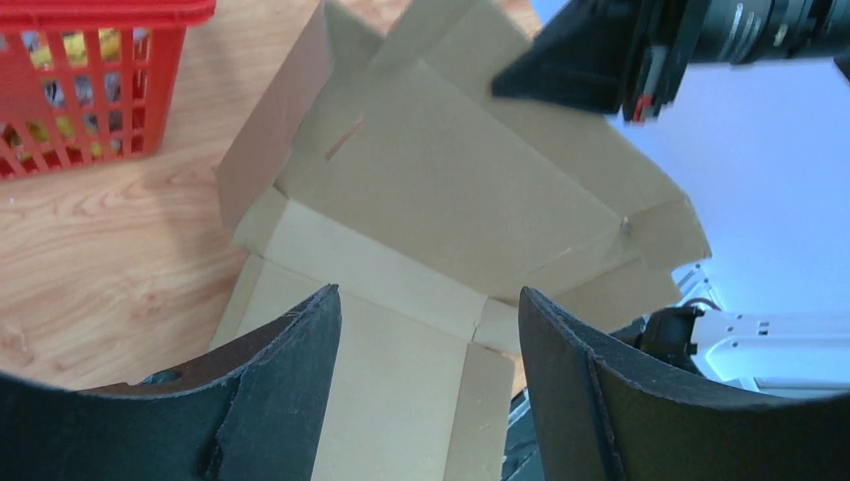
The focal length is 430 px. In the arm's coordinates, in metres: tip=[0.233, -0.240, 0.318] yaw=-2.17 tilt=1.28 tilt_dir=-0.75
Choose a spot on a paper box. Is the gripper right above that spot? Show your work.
Paper box: pixel (420, 192)
Spot straight below the gripper: (285, 362)
Offset right in the picture: about 0.080 m
Offset up in the picture: about 0.140 m
Picture right, in the arm's axes = (cos(yaw), sin(yaw)) = (cos(-2.17), sin(-2.17)) = (-0.564, -0.826)
Picture up, in the arm's axes = (-sin(yaw), cos(yaw)) = (0.826, -0.564)
Move = offset right * picture right + offset up * picture up = 0.080 * (-0.564, -0.826) + 0.140 * (0.826, -0.564) = (0.071, -0.145) m
New position = tip + move = (0.233, -0.240) + (0.071, -0.145) = (0.304, -0.385) m
Distance to move = sqrt(0.071^2 + (-0.145)^2) = 0.161 m
Lined up (within 0.02 m)? 0.161 >= 0.02, so no
